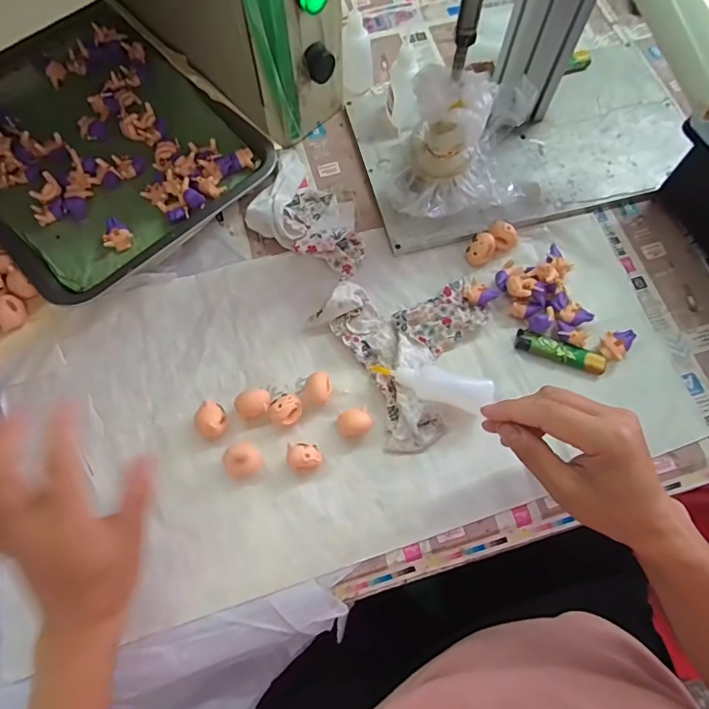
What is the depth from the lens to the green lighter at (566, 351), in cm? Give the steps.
Edge pixels: (515, 338), (606, 367)
Actual span across the view ≈ 8.7 cm
Span in the image = √((606 - 515)² + (367 - 338)²) = 96 px
Focal length ≈ 470 px
Distance = focal length · actual span / span in the image = 470 · 8.7 / 96 = 42.6 cm
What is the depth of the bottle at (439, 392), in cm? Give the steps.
Edge pixels: (368, 367), (493, 401)
Actual span across the view ≈ 11.0 cm
Span in the image = √((493 - 368)² + (401 - 367)²) = 130 px
Distance = focal length · actual span / span in the image = 470 · 11.0 / 130 = 39.8 cm
